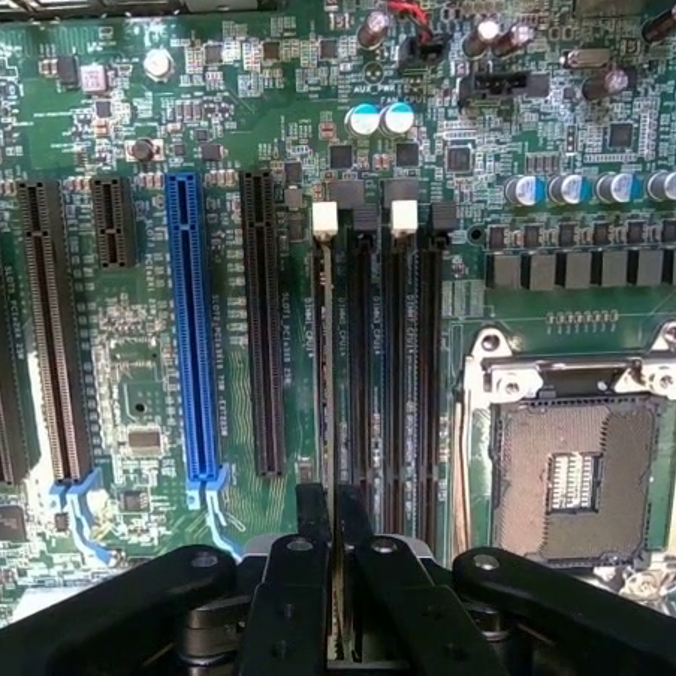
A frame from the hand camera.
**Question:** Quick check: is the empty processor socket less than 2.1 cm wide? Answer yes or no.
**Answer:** No.

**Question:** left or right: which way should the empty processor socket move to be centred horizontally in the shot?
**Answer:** Left.

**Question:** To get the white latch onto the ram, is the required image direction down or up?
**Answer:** Down.

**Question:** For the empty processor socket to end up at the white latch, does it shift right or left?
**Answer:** Left.

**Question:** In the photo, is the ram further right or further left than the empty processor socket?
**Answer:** Left.

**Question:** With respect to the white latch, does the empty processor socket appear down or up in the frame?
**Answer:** Down.

